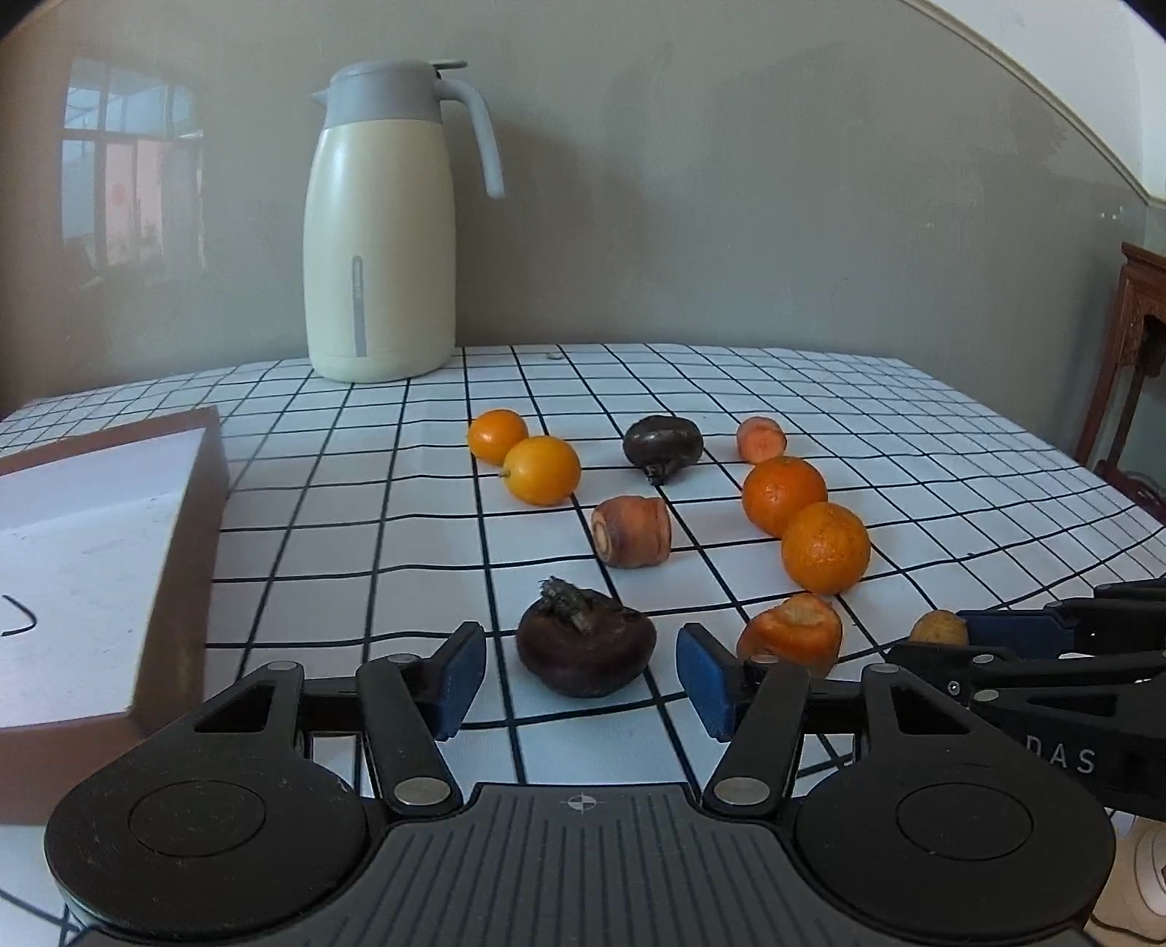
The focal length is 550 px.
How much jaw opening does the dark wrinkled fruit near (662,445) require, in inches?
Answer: Around 1.6 inches across.
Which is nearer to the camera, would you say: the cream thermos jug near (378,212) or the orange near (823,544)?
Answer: That would be the orange.
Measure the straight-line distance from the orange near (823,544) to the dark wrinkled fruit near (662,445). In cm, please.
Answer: My estimate is 10.8 centimeters.
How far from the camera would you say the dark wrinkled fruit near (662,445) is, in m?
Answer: The depth is 0.283 meters.
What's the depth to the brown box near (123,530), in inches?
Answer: Roughly 8.2 inches.
